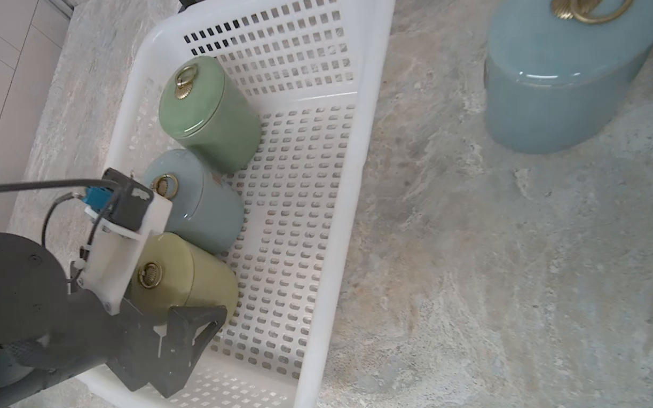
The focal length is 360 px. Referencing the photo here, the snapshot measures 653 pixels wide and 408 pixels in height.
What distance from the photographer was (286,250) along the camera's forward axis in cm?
36.3

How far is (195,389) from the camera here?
28.8cm

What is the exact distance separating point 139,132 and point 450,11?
12.70 inches

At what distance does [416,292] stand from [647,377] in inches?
5.36

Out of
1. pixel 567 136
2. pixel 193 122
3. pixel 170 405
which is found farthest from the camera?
pixel 193 122

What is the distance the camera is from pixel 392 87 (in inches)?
15.35

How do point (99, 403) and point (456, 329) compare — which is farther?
point (99, 403)

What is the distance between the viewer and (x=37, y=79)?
2.247 feet

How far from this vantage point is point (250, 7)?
0.35 meters

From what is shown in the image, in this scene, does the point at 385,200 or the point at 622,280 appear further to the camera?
the point at 385,200

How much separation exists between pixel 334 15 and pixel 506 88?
14.3 cm

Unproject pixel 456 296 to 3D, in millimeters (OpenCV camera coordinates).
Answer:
(98, 70, 306)

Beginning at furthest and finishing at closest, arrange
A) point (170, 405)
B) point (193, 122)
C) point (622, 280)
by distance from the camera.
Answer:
1. point (193, 122)
2. point (622, 280)
3. point (170, 405)

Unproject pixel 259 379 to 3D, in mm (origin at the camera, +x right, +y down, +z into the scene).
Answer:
(-64, 157, 322)

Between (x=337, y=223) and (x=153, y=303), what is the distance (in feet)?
0.57

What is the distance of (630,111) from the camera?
12.51 inches

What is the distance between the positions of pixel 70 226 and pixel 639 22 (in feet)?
2.09

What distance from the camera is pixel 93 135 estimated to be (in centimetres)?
56.1

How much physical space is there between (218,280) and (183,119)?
14.9 centimetres

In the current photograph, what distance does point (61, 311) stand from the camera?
14.2cm

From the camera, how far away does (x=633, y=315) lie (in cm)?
27.3

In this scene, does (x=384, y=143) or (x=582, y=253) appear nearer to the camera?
(x=582, y=253)

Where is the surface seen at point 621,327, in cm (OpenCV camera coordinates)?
(18.4, 7.7, 27.3)
